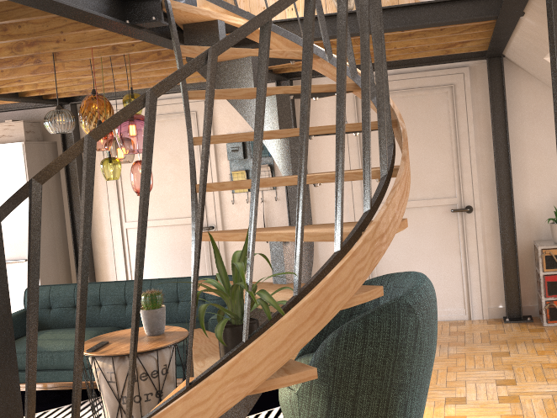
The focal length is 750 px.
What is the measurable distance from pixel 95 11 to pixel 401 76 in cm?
387

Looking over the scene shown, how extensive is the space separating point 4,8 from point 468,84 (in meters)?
4.34

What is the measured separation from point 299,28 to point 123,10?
112 centimetres

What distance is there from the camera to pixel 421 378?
378 centimetres

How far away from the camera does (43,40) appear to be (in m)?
4.33

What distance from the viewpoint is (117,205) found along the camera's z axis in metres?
7.51

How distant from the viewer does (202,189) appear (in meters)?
2.60

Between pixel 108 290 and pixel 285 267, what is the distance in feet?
10.3

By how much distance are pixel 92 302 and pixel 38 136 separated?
7.17 feet

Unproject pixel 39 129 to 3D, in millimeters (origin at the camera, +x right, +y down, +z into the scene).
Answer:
(-2350, -791, 7487)

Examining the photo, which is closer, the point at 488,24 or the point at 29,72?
the point at 488,24

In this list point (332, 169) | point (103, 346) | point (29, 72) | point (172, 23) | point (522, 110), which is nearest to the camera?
point (172, 23)

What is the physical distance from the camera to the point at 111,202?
7.52 m

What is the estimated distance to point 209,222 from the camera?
287 inches

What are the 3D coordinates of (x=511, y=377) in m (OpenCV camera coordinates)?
(1.61, 1.16, 5.09)

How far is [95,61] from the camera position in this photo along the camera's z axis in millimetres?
5199

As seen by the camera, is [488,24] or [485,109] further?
[485,109]

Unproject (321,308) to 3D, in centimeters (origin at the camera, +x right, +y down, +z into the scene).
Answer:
(16, 36, 273)

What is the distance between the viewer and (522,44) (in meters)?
5.29

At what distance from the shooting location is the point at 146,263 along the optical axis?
7.52 m

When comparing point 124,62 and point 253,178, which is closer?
point 253,178

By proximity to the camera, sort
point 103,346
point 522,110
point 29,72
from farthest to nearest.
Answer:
point 522,110 > point 29,72 > point 103,346

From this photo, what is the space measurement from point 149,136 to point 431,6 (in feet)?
8.13
